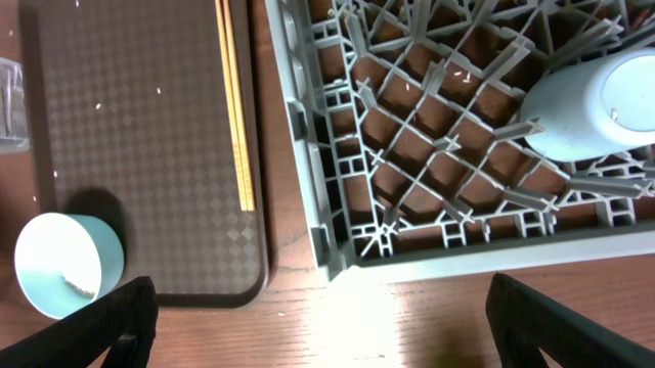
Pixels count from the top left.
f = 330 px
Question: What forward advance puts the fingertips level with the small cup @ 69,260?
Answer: About 10.0 in

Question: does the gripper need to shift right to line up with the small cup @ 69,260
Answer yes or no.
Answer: No

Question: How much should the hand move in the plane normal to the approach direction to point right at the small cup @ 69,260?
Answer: 12.4 in to the left; 7.3 in down

